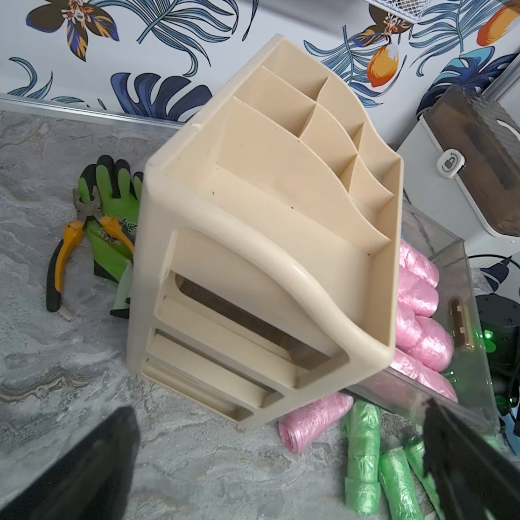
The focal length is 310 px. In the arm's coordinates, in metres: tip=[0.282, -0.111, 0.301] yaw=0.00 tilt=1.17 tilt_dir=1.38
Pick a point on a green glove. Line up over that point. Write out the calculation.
Green glove: pixel (113, 209)
Going straight down, the gripper lands at: (163, 482)
Offset right in the image ≈ -0.128 m
Offset up in the image ≈ 0.277 m
Image right, in the arm's axes = (cos(yaw), sin(yaw)) = (cos(0.00), sin(0.00)) = (1.000, 0.000)
Image up, in the arm's axes = (-sin(yaw), cos(yaw)) = (0.000, 1.000)
Move = offset right * image right + offset up * image up = -0.128 * (1.000, 0.000) + 0.277 * (0.000, 1.000) = (-0.128, 0.277) m
New position = tip + move = (0.282, -0.111) + (-0.128, 0.277) = (0.154, 0.166) m
Distance to move = sqrt((-0.128)^2 + 0.277^2) = 0.305 m
Already lined up (within 0.02 m)? 0.305 >= 0.02, so no
